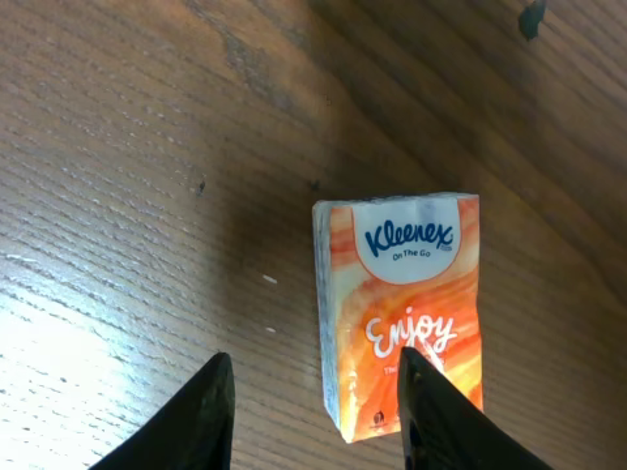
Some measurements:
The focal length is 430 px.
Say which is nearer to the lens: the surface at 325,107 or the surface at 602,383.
surface at 325,107
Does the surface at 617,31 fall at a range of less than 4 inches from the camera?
no
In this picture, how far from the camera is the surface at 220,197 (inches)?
5.5
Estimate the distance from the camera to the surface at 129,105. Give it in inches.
5.1
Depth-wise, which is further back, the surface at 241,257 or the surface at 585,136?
surface at 585,136
